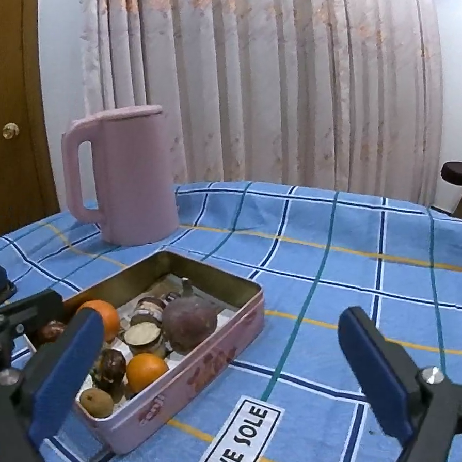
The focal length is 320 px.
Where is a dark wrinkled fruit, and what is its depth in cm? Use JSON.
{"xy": [189, 319], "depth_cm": 26.8}
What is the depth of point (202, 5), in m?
0.978
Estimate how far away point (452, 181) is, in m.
1.617
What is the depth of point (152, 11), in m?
0.924
